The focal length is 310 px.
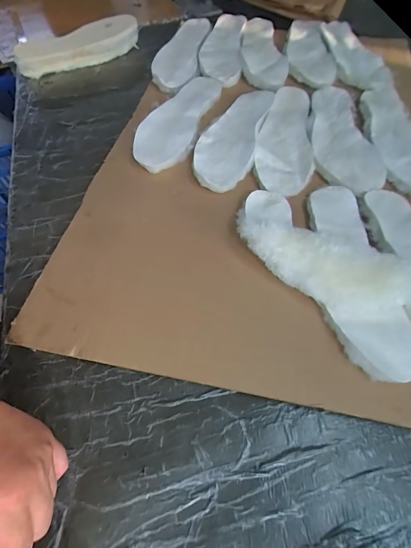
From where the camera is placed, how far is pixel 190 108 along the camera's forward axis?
1.745ft

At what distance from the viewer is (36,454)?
219mm

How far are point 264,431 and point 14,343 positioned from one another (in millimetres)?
278

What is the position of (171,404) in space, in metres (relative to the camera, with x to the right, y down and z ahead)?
(-0.034, 0.132, 0.309)

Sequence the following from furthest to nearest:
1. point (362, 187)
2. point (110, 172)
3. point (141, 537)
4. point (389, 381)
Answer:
point (110, 172), point (362, 187), point (389, 381), point (141, 537)

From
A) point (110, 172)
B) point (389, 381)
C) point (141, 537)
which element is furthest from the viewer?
point (110, 172)

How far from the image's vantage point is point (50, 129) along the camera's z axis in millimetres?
537

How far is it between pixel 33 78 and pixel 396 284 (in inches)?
28.69

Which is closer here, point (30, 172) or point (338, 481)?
point (338, 481)

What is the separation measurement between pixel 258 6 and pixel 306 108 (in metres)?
0.409

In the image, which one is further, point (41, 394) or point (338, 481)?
point (41, 394)

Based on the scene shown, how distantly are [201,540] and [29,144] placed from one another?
0.584 m

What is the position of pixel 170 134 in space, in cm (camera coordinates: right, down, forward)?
(-5.6, -22.3, 49.4)

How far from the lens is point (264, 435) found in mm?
294

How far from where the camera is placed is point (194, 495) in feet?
0.884

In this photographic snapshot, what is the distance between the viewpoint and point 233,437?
0.293m

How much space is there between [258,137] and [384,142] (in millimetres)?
194

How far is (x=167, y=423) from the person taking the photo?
29.9cm

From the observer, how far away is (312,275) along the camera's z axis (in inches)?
13.05

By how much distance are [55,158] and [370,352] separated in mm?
528

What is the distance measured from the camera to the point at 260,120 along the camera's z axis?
1.650 ft

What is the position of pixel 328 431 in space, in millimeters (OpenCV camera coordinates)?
(118, 151, 294)

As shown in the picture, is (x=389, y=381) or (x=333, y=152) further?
(x=333, y=152)
